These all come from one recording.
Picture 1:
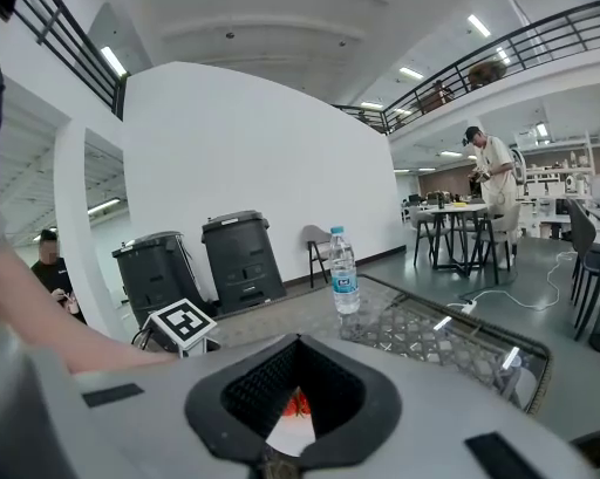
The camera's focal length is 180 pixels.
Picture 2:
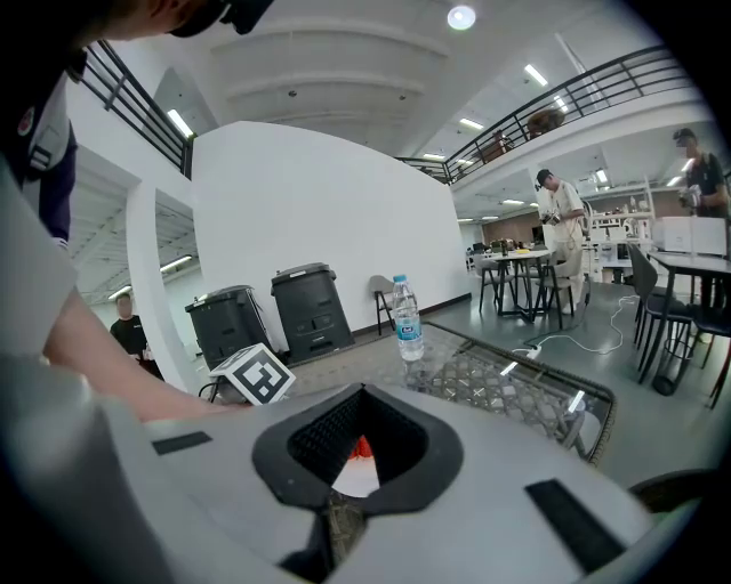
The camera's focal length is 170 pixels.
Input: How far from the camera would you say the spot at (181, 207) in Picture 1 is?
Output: around 1.80 m
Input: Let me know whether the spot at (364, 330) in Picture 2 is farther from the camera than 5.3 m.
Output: no
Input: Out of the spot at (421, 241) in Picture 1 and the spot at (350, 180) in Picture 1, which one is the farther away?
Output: the spot at (421, 241) in Picture 1
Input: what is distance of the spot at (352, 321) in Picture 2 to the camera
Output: around 2.23 m
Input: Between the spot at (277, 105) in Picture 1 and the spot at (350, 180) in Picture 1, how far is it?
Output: around 1.43 m
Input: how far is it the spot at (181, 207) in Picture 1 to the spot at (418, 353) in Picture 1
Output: around 2.29 m
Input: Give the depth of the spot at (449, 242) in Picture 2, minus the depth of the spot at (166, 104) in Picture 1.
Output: 0.94 m
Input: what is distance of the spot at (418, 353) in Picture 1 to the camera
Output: around 0.26 m
